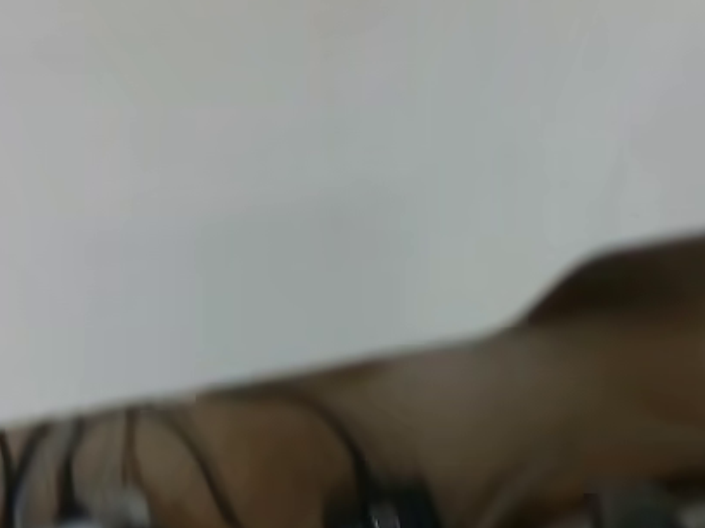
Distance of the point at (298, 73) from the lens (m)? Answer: 0.429 m
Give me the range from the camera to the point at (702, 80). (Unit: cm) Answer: 42.5 cm
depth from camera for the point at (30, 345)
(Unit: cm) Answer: 42.5 cm
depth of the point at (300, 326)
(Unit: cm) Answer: 42.3 cm
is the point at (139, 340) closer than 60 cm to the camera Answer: yes
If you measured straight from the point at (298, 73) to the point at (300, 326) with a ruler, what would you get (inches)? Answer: 4.0 in
